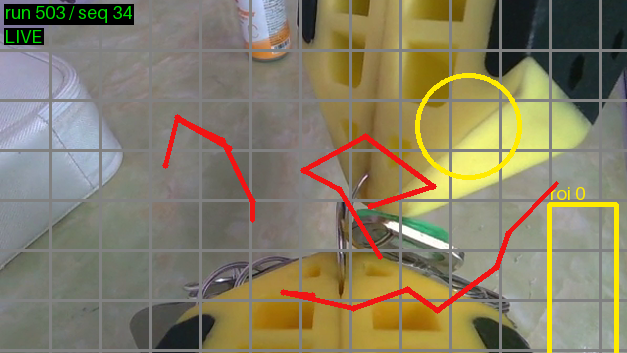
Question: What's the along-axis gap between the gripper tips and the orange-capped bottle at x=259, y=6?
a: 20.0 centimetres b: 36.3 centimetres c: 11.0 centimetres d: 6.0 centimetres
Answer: b

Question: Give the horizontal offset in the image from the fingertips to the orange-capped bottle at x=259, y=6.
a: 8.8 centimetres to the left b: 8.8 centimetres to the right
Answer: a

